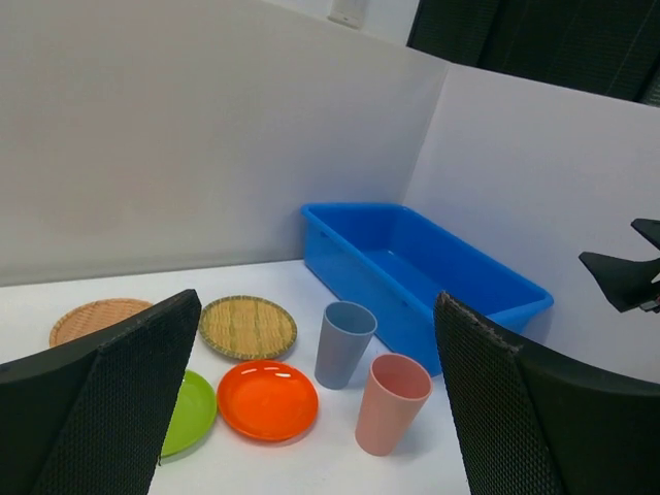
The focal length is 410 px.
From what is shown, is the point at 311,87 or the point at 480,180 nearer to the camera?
the point at 311,87

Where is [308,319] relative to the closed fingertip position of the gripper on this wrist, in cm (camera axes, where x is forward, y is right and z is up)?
(67.4, -3.7, -12.1)

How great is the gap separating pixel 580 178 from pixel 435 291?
414 mm

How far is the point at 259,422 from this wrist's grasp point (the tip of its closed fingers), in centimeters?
48.0

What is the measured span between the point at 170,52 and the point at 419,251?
76.0 centimetres

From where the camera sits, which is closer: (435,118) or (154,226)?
(154,226)

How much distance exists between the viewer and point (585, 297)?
0.825 m

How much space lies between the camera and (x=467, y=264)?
1.004m

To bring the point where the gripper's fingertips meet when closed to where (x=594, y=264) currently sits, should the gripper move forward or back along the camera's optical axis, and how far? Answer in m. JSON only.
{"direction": "forward", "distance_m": 0.351}

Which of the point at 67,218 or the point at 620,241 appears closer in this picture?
the point at 67,218

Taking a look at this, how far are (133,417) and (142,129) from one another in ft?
2.377

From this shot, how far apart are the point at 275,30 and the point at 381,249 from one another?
64.7cm

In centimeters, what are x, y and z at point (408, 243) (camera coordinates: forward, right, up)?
(115.0, 22.3, 2.1)

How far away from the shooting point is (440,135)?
108.7cm

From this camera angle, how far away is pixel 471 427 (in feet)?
0.346

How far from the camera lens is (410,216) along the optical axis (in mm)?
1148

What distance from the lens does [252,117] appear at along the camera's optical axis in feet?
2.682

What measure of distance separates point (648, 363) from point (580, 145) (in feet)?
1.438

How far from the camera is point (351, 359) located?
2.067 feet

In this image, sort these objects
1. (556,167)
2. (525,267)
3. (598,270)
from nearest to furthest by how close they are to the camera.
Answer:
(598,270)
(556,167)
(525,267)

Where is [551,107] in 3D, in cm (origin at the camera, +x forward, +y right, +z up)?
(86.0, 47.4, 30.8)

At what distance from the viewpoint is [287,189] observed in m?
0.956

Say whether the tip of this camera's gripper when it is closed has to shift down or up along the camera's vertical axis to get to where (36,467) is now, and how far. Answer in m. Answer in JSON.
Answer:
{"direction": "down", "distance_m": 0.021}

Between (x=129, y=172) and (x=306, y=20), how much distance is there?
0.446 m

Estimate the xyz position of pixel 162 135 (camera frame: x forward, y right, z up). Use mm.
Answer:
(739, -307, 212)

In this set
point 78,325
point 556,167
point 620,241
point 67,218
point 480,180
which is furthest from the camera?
point 480,180

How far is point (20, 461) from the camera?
6.6 cm
